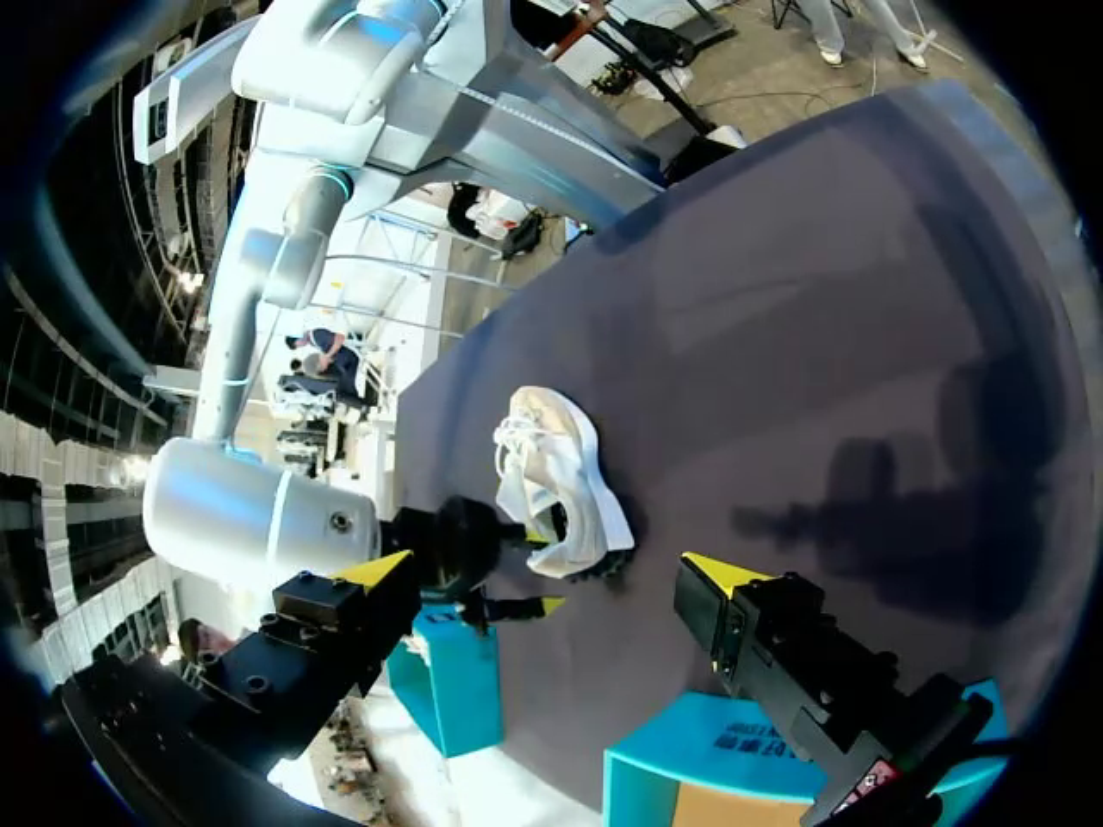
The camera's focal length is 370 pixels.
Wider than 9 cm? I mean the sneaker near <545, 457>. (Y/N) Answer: Y
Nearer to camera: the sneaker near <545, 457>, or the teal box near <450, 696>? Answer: I'd say the sneaker.
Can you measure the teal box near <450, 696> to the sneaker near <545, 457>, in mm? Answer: 508 mm or so.
